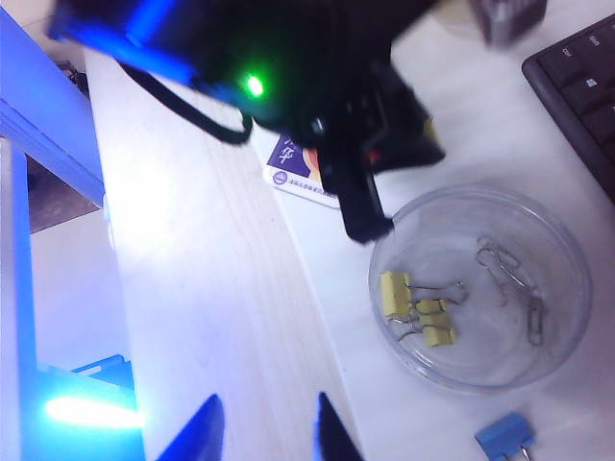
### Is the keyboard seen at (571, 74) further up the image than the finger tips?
Yes.

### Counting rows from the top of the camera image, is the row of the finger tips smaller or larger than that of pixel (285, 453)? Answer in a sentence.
The row number is smaller for the finger tips.

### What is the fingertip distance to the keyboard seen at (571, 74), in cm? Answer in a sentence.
The separation between the fingertips and the keyboard measures 29.2 centimetres.

